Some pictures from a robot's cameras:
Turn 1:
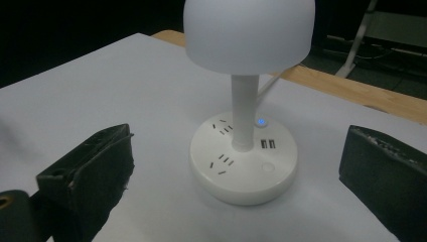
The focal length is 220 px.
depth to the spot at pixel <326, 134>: 281 millimetres
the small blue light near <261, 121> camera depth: 259 millimetres
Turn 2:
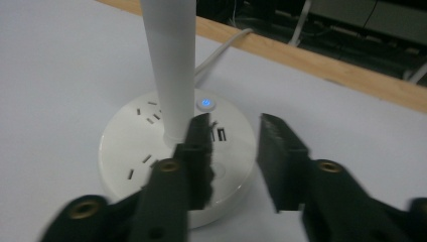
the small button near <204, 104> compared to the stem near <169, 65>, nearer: the stem
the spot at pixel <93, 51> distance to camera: 279 millimetres
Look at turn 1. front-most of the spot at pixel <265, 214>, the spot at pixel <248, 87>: the spot at pixel <248, 87>
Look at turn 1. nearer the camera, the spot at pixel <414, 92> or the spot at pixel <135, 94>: the spot at pixel <135, 94>
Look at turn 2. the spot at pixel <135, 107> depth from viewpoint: 180 millimetres
